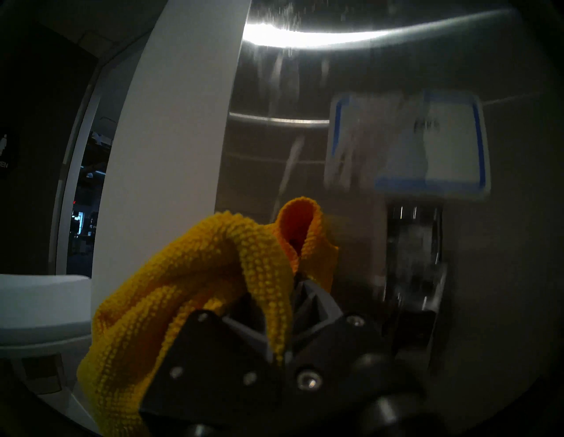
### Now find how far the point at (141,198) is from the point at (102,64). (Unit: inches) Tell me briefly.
It's about 74.1 inches.

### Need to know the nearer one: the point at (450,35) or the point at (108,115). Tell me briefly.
The nearer one is the point at (450,35).

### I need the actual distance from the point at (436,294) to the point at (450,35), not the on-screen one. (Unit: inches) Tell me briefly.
I'd say 6.1 inches.

